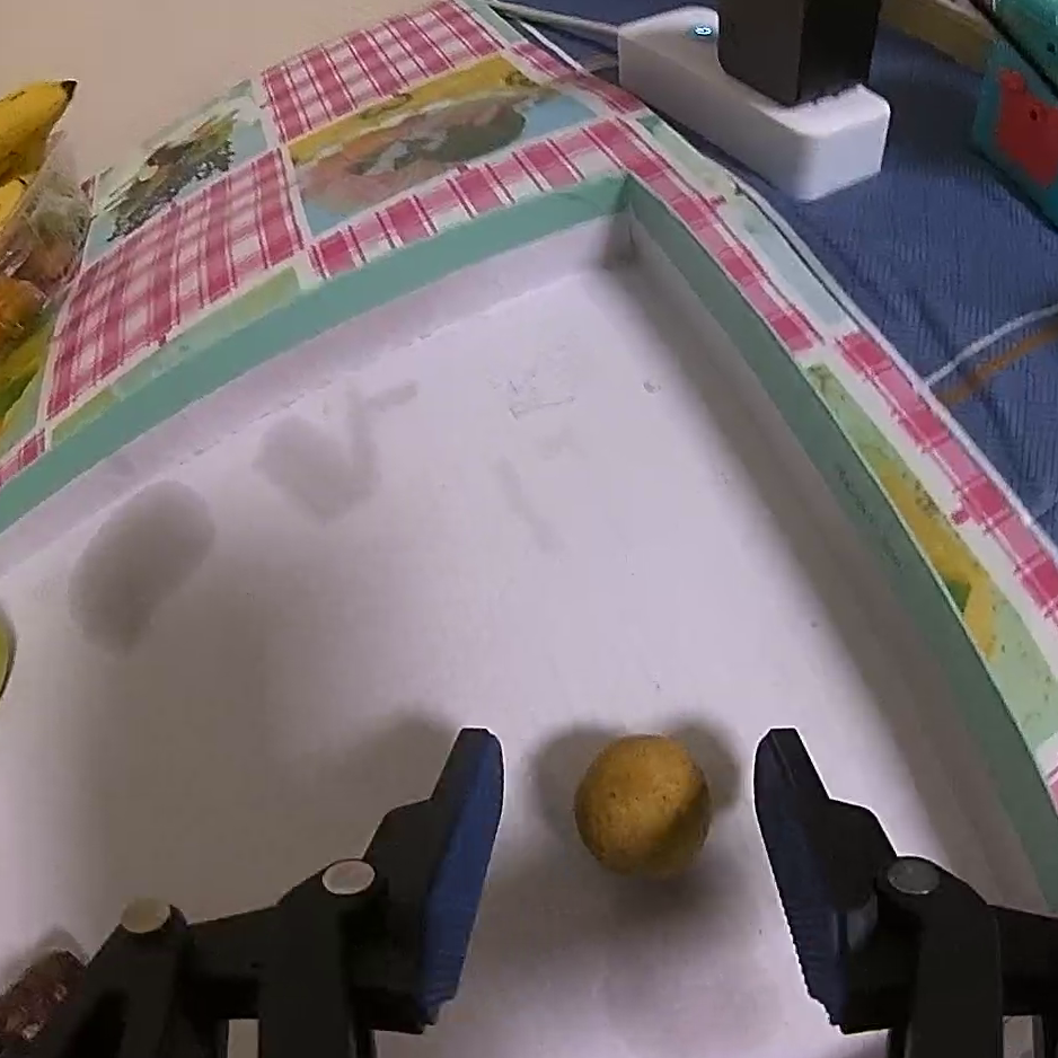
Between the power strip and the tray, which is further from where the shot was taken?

The power strip

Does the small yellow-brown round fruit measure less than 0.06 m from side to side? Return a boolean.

True

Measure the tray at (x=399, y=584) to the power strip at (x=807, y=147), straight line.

0.18 m

